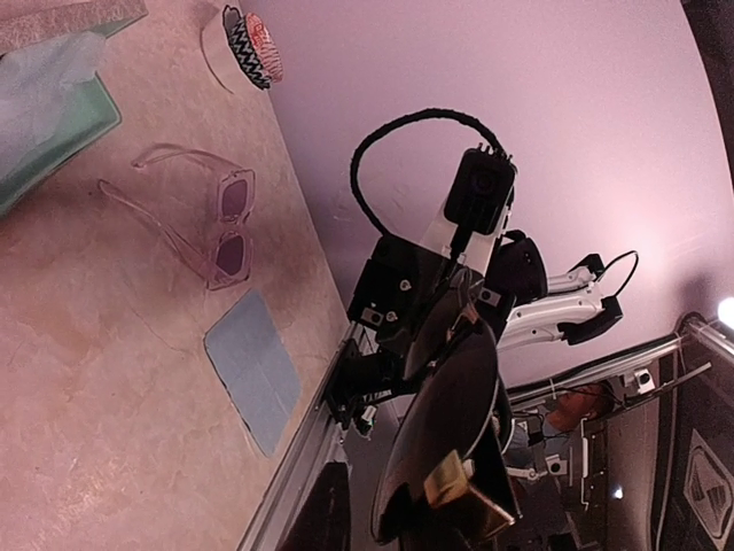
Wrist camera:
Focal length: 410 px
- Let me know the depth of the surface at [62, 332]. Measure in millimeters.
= 188
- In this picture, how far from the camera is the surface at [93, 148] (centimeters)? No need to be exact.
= 24
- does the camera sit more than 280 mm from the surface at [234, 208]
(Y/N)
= Y
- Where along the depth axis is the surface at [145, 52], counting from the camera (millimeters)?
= 326
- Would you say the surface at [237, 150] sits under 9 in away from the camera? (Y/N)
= N
